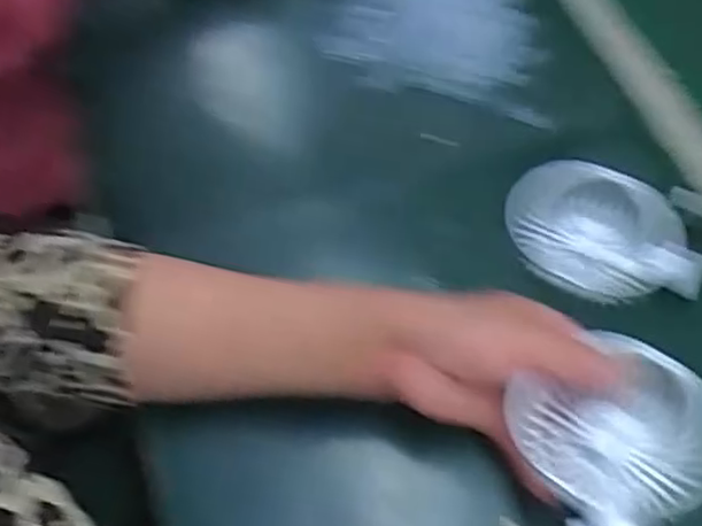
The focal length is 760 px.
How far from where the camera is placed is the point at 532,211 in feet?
1.651

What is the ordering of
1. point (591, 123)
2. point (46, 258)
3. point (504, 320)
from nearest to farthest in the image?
point (504, 320) < point (46, 258) < point (591, 123)

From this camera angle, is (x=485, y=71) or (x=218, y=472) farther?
(x=485, y=71)

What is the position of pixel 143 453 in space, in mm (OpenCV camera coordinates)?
(-114, 105, 431)

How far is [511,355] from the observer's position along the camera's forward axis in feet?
1.242

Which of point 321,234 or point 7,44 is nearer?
point 7,44

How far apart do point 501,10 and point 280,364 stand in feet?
1.187

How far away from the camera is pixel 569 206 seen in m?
0.502

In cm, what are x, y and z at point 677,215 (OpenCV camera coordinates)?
(21.5, -3.1, 48.3)

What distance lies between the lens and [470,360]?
1.249 ft

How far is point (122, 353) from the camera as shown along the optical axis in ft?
1.373

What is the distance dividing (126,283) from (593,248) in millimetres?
286

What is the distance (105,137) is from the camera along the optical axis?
2.374 ft

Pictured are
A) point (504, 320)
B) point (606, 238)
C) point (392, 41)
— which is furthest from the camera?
point (392, 41)

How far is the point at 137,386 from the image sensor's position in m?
0.428

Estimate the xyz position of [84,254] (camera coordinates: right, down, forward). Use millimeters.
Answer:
(-147, -5, 433)

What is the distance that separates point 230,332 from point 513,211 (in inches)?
8.12

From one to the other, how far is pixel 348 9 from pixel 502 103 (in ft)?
0.529

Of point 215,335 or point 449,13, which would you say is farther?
point 449,13

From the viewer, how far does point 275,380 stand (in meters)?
0.417

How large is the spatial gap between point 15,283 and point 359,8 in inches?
14.35

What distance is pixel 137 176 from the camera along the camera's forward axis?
29.34 inches

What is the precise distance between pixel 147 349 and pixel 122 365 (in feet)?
0.057
